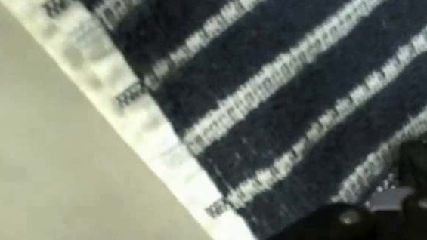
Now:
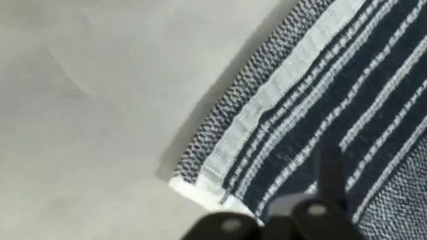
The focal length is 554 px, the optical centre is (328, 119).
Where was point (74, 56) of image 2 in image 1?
out of view
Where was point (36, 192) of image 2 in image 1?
out of view
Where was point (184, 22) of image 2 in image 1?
out of view
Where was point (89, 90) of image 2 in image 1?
out of view
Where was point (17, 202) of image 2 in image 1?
out of view
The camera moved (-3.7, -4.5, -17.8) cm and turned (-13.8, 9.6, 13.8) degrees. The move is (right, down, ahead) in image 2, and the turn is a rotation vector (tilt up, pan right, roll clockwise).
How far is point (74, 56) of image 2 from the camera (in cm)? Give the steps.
In image 1: out of view, so can't triangulate
Depth by eye ≈ 26.4 cm
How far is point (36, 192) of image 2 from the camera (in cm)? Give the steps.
In image 1: out of view, so can't triangulate
Depth by eye ≈ 27.3 cm
